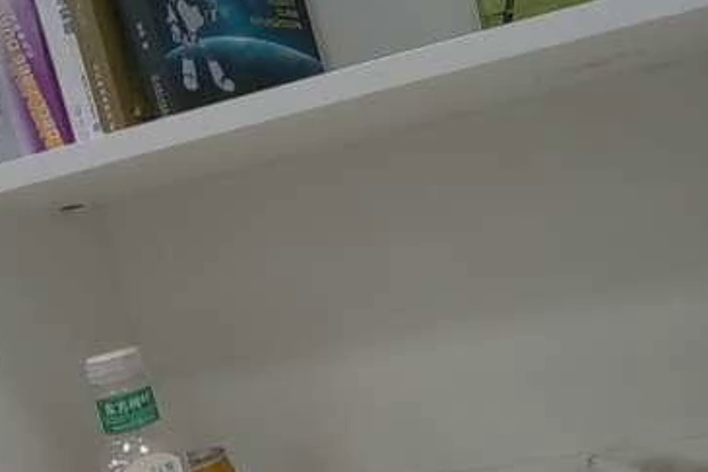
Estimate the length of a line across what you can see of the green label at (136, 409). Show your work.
True size ~ 3.8 cm
Opposite edges: (101, 419), (156, 404)
Apparent size = sqrt((156 - 101)**2 + (419 - 404)**2) = 57 px
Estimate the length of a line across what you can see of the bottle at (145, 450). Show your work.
True size ~ 4.6 cm
Opposite edges: (106, 460), (172, 444)
Apparent size = sqrt((172 - 106)**2 + (460 - 444)**2) = 68 px
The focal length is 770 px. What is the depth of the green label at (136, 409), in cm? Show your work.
Distance = focal length * true size / apparent size = 770 * 3.8 / 57 = 51.3 cm
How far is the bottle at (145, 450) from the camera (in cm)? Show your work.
Distance = focal length * true size / apparent size = 770 * 4.6 / 68 = 52.1 cm
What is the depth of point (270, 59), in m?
0.594
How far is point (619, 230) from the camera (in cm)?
64.9
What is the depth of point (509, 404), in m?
0.700
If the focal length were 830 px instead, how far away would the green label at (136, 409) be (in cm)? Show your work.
Distance = focal length * true size / apparent size = 830 * 3.8 / 57 = 55.3 cm
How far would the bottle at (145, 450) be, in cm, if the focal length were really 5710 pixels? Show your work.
Distance = focal length * true size / apparent size = 5710 * 4.6 / 68 = 386.3 cm
